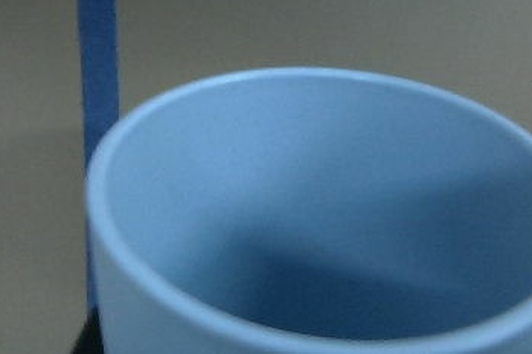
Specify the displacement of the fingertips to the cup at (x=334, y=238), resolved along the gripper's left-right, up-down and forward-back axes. 0.5 cm to the right, 2.4 cm up and 0.8 cm back
